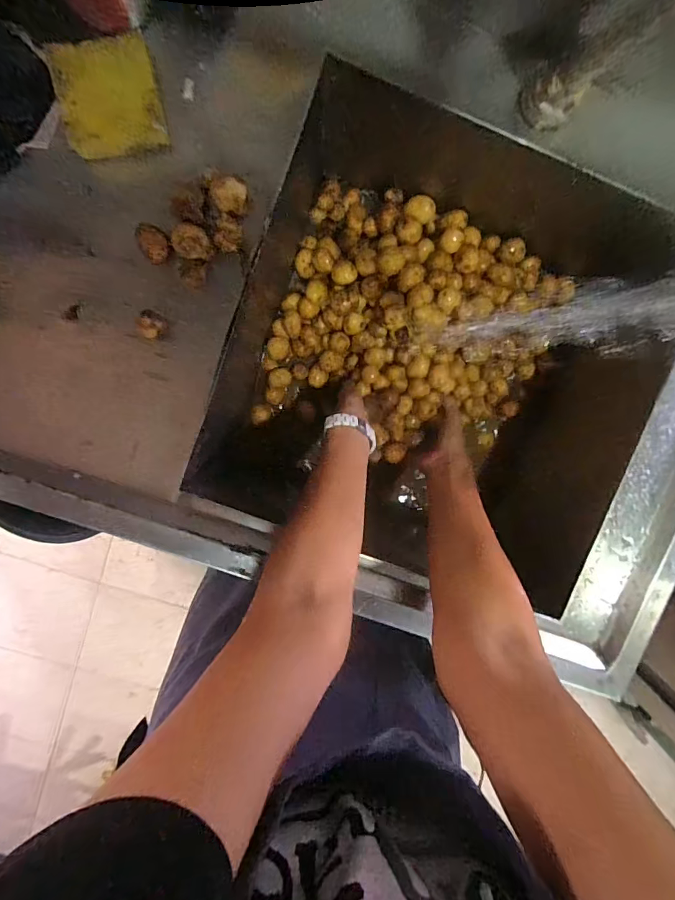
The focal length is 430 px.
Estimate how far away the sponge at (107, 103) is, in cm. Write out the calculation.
Endpoints: (94, 40), (123, 157)
Real size ≈ 9.2 cm
Size in the image = √((123 - 94)² + (157 - 40)²) = 121 px
Distance from the camera = focal length · real size / size in the image = 430 · 9.2 / 121 = 32.7 cm
